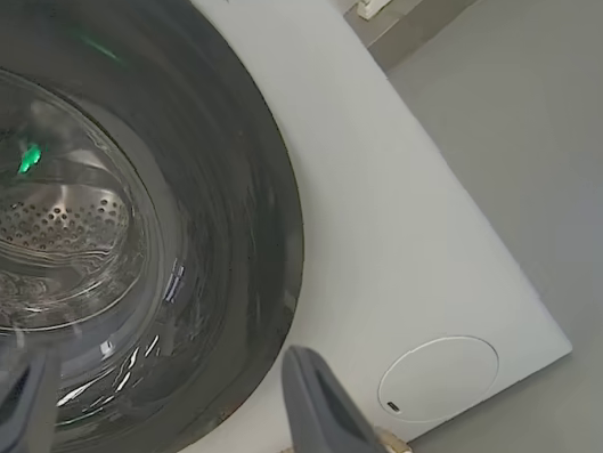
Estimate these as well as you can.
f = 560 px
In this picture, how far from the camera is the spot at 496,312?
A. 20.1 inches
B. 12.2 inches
A.
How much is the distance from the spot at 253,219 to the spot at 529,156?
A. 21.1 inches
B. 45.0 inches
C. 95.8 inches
A.
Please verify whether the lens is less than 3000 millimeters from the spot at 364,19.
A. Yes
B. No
A.
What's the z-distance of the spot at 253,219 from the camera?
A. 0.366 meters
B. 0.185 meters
A.
